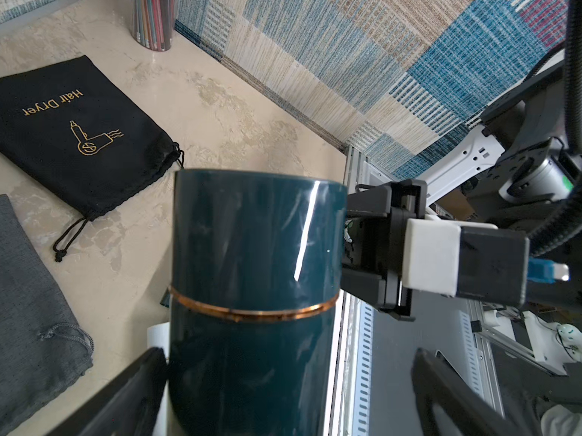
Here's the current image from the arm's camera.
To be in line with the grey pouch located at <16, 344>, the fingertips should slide 31.1 centimeters left.
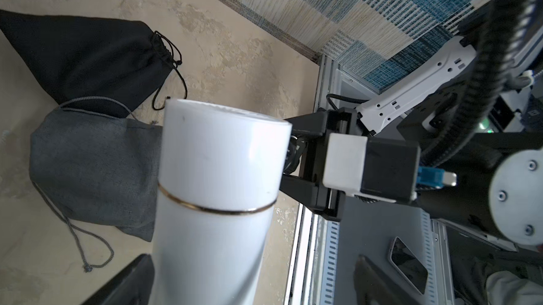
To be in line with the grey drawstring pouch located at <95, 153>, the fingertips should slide 24.4 centimeters left.
